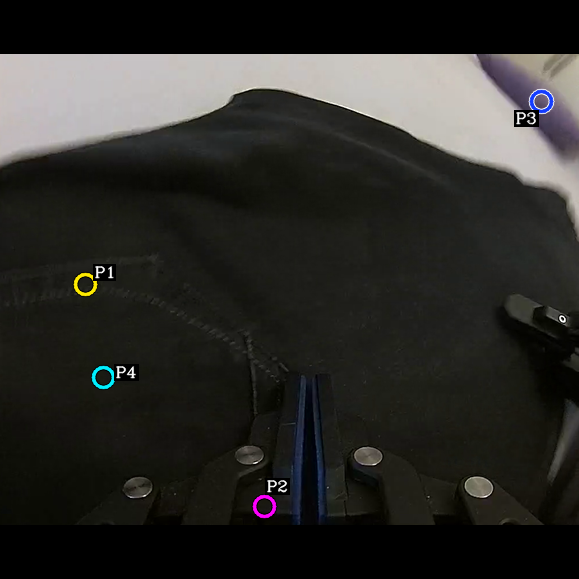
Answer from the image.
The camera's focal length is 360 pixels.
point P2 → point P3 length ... 1.134 m
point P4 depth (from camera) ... 0.101 m
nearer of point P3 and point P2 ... point P2
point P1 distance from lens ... 0.112 m
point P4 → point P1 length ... 0.034 m
